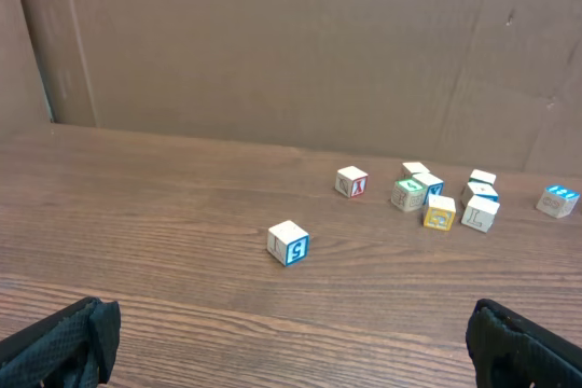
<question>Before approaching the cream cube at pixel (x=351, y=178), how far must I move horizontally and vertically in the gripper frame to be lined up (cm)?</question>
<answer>Right by 9.4 centimetres and down by 11.4 centimetres</answer>
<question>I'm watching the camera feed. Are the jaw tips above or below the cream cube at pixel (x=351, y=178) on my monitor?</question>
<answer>Below</answer>
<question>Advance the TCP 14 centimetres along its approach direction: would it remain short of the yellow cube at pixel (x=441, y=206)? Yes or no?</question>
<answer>Yes</answer>
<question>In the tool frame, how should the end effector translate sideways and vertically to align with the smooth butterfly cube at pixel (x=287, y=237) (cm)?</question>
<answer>Right by 0.6 centimetres and down by 11.9 centimetres</answer>
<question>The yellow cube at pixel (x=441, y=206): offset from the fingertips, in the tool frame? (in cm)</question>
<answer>Right by 19.1 centimetres, down by 12.3 centimetres and forward by 29.7 centimetres</answer>
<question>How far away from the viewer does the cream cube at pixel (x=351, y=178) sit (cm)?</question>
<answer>About 46.8 centimetres</answer>
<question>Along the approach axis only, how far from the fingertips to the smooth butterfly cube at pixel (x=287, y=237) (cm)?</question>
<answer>About 22.4 centimetres</answer>
